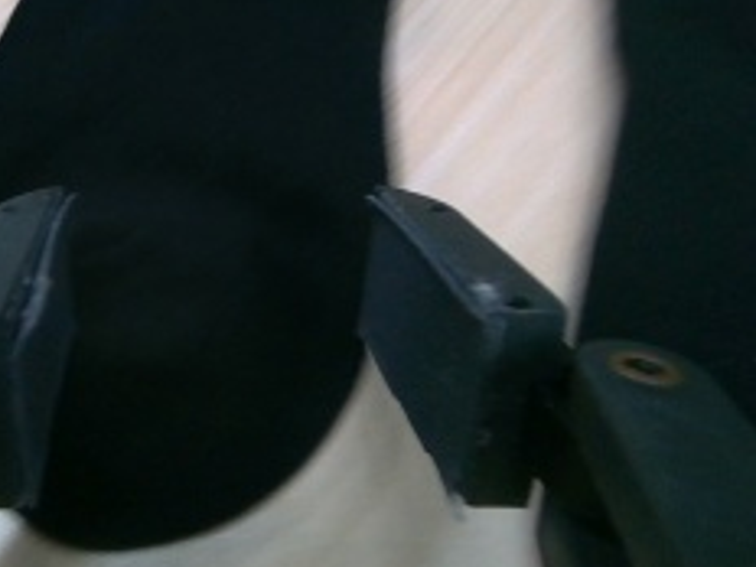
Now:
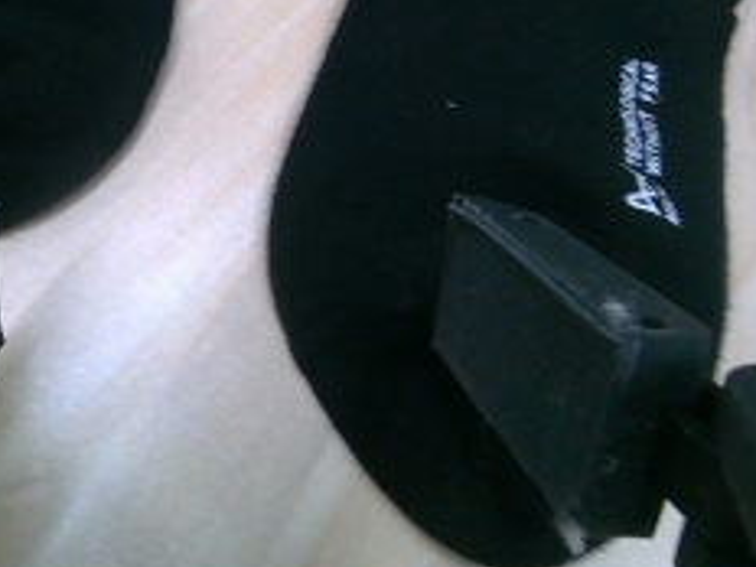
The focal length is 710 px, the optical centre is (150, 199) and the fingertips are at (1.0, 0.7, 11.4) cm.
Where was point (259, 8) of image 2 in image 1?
[488, 190]
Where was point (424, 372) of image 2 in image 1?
out of view
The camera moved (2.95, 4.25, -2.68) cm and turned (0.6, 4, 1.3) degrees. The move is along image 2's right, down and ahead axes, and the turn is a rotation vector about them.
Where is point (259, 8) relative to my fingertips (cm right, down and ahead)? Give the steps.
Same point in image 1: (488, 190)
Lens distortion: small
Without the rotation = (488, 190) rotated by (-0.6, -4, -1.3) degrees = (429, 191)
Parallax in y = 191 - 8 = 183 px
Pixels from centre = 191 - 199 = -8 px
Depth = (focal length * move down - pixels from centre * move ahead) / parallax = (710 * 4.25 - (-8) * (-2.68)) / 183 = (3017.5 - 21.44) / 183 = 2996.06 / 183 = 16.4 cm
Right of the camera = (x - centre x) * depth / focal length = (259 - 150) * 16.4 / 710 = 2.5 cm
Down from the camera = (y - centre y) * depth / focal length = (8 - 199) * 16.4 / 710 = -4.4 cm
From the fingertips = (right, down, depth) - fingertips = (2.5, -4.4, 16.4) - (1.0, 0.7, 11.4) = (1.5, -5.1, 5.0) cm
Between the fingers? no
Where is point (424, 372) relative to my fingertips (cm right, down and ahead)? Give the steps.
Same point in image 1: out of view, so can't triangulate
Estimated depth: about 12.1 cm
Right of the camera = (x - centre x) * depth / focal length = (424 - 150) * 12.1 / 710 = 4.7 cm
Down from the camera = (y - centre y) * depth / focal length = (372 - 199) * 12.1 / 710 = 2.9 cm
From the fingertips = (right, down, depth) - fingertips = (4.7, 2.9, 12.1) - (1.0, 0.7, 11.4) = (3.7, 2.2, 0.7) cm
Between the fingers? no
